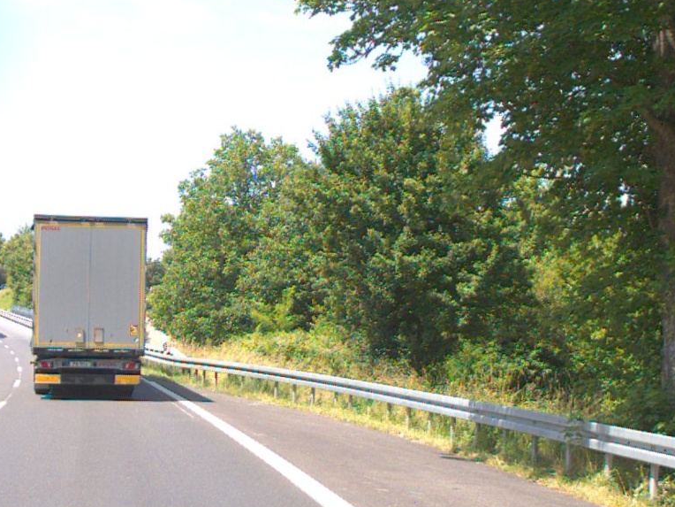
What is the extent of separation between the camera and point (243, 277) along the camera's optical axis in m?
74.9

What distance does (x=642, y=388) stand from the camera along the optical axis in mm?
17913

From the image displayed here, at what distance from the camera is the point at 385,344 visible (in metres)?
38.5

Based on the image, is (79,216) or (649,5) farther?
(79,216)

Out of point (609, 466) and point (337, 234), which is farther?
point (337, 234)

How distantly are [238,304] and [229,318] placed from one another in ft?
4.93

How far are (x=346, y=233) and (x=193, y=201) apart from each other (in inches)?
1562

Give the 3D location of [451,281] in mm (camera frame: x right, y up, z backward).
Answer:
(2929, -712, -37706)

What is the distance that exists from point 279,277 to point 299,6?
55.1 meters

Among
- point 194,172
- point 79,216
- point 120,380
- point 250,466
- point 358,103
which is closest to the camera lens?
point 250,466

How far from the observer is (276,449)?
17.4 metres

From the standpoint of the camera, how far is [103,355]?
3135cm

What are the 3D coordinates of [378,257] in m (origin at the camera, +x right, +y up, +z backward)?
(1.02, -0.09, -36.40)

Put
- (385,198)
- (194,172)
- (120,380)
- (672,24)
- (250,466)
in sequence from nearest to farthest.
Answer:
(250,466) → (672,24) → (120,380) → (385,198) → (194,172)

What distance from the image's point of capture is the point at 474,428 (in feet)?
74.7

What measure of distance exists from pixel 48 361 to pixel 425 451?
1361 cm

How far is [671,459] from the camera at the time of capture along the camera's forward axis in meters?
17.9

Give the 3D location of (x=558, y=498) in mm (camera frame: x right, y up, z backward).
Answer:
(2216, -2348, -14547)

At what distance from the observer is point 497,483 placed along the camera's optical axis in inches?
616

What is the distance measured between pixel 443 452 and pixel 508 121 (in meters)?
4.34

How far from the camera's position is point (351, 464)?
16.1 meters

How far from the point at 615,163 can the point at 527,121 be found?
6.00 ft
